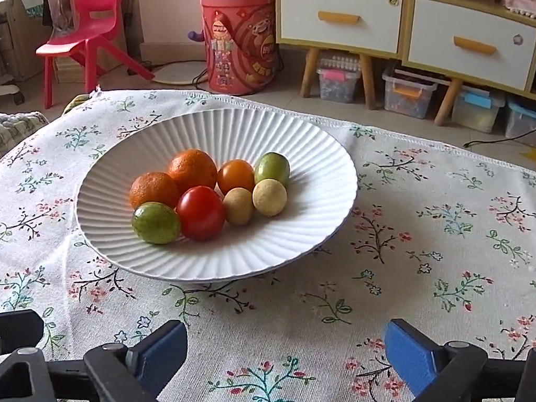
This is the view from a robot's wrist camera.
> Which is nearer to the camera, would you say: the red bucket near (240, 47) or the flowered cloth near (496, 255)?
The flowered cloth
> Let's figure out how wide the red tomato near (199, 208) is.
About 3.1 centimetres
> How far does the smaller orange fruit near (234, 175) sit from the white ribbed plate near (321, 189)?
About 6.7 centimetres
